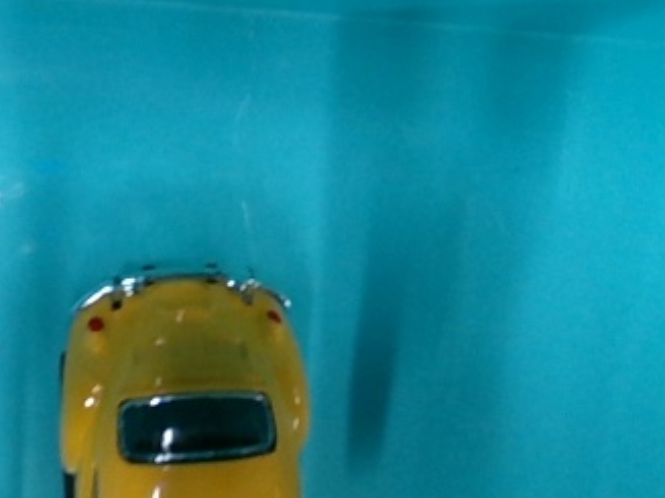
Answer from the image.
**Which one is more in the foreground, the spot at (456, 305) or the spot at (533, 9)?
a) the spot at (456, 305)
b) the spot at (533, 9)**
b

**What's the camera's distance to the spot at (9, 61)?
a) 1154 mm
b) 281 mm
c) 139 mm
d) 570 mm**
c

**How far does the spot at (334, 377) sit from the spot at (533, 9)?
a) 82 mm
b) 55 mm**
a

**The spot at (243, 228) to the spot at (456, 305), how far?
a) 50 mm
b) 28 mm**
a

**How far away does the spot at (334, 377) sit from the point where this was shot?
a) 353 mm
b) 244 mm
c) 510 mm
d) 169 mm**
d

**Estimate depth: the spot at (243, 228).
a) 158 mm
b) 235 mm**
a

